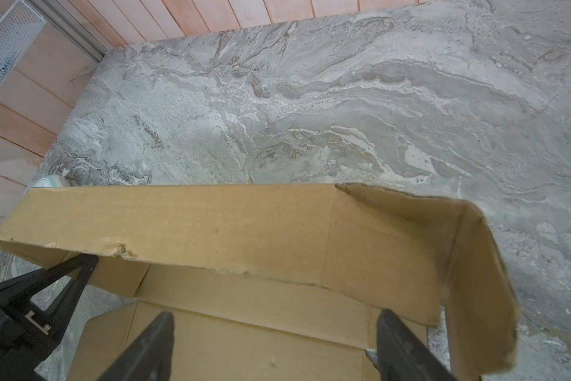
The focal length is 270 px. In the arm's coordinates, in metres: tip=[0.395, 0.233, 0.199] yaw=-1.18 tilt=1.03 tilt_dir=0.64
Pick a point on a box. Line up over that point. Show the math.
Box: at (275, 268)
Spot straight below the gripper: (351, 330)
Offset right in the picture ~ -0.006 m
Offset up in the picture ~ 0.022 m
Picture right, in the arm's axes = (cos(yaw), sin(yaw)) = (cos(-1.18), sin(-1.18)) = (0.381, -0.925)
Picture up, in the arm's axes = (-sin(yaw), cos(yaw)) = (0.925, 0.381)
Move = offset right * picture right + offset up * picture up = -0.006 * (0.381, -0.925) + 0.022 * (0.925, 0.381) = (0.018, 0.014) m
Goal = tip + move = (0.395, 0.233) + (0.018, 0.014) = (0.413, 0.247) m
Length of the move = sqrt(0.018**2 + 0.014**2) = 0.023 m
Lined up before the move (within 0.02 m)? 0.023 >= 0.02, so no
